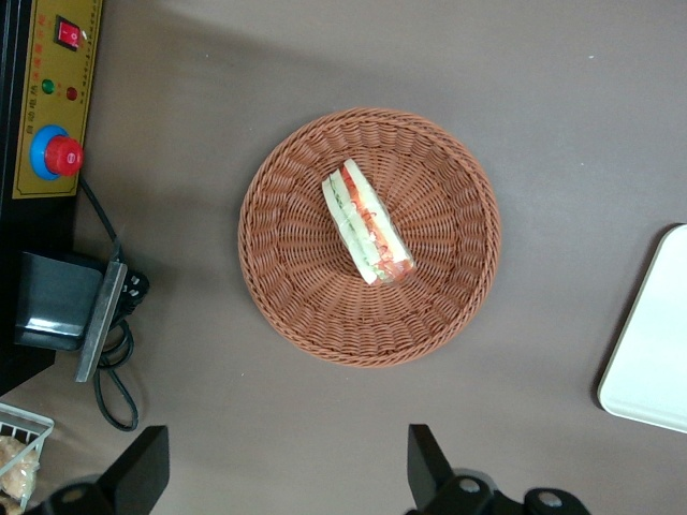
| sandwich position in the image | <366, 222> |
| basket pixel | <290, 280> |
